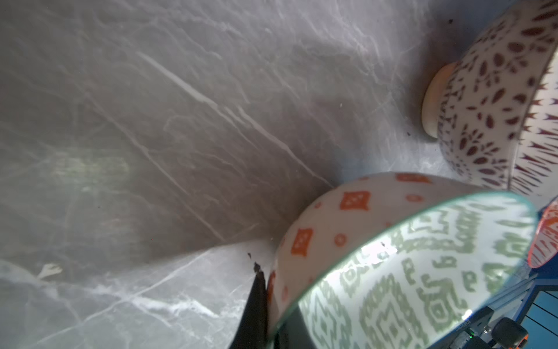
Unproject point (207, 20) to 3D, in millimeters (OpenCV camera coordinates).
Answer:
(-26, -56, 77)

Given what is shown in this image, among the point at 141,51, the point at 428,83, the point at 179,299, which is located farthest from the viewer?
the point at 428,83

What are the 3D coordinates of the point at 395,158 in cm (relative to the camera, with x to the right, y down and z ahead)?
(8.9, -0.9, 14.1)

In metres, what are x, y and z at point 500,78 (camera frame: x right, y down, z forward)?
(0.095, -0.036, 0.081)

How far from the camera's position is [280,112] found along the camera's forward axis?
0.100 metres

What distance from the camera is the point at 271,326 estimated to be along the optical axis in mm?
64

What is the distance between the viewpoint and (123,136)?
0.078m

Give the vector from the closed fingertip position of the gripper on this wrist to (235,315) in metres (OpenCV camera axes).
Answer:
(-0.023, 0.038, 0.035)

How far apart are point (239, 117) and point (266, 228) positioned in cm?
6.2

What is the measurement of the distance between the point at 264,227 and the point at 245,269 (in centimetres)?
2.8

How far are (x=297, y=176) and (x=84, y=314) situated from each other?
0.122 meters

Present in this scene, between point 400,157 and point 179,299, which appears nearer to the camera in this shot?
point 179,299

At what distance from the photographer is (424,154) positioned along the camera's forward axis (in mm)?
151

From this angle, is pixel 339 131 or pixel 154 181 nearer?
pixel 154 181

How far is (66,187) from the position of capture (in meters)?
0.076

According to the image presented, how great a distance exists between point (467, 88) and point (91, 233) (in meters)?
0.182

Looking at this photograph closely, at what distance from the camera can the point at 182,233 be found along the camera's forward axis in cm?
9.9

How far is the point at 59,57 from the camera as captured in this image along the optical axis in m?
0.065

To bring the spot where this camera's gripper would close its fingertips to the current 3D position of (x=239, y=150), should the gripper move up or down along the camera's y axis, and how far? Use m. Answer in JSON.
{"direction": "up", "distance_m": 0.061}

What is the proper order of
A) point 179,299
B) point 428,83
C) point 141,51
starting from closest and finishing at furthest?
point 141,51, point 179,299, point 428,83

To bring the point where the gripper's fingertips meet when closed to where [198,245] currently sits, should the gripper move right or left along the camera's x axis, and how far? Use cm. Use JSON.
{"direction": "left", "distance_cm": 3.9}

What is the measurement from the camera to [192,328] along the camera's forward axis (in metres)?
0.119

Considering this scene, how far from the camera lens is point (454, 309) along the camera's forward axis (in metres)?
0.119

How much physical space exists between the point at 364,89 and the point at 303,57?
0.044m

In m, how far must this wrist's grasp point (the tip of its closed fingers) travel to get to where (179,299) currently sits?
0.056

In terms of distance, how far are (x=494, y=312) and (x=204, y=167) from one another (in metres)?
0.559

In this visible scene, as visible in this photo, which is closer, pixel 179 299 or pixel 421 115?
pixel 179 299
